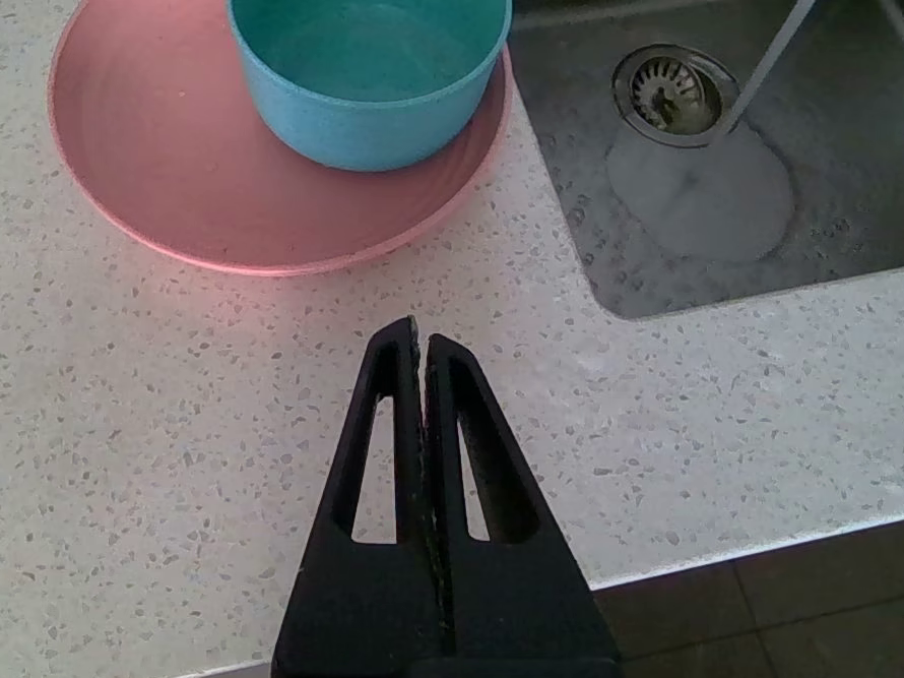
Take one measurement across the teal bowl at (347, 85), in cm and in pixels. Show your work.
Physical size ~ 9.4 cm
Opposite edges: (248, 85), (486, 85)
Apparent size = 486 - 248 = 238 px
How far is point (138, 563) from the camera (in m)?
0.248
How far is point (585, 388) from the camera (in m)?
0.272
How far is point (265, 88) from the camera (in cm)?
25.6
